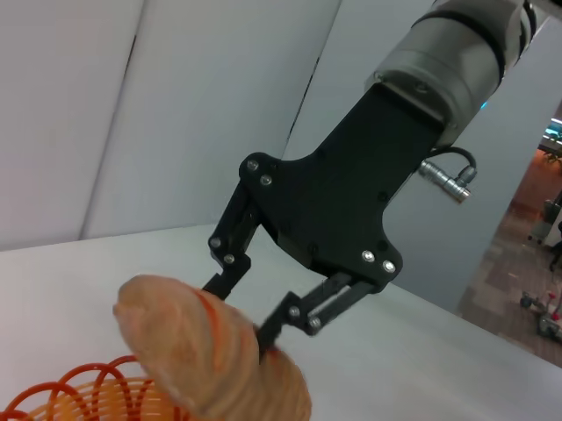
the basket at [79, 396] depth value: 0.279 metres
depth at the point at [517, 290]: 3.185 metres
farther from viewpoint the point at [19, 333] vs the point at [115, 287]: The point at [115, 287]
the point at [55, 267] depth: 0.510 metres
